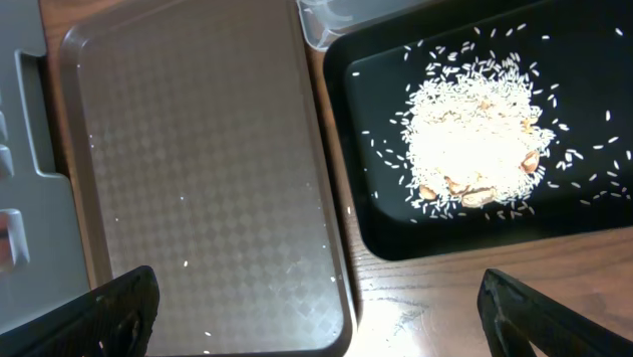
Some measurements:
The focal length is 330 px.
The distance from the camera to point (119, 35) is 36.8 cm.
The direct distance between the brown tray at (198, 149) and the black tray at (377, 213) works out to 19.9 cm.
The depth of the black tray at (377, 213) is 29.9 cm.
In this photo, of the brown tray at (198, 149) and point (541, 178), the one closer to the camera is point (541, 178).
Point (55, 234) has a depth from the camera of 37.1 cm.
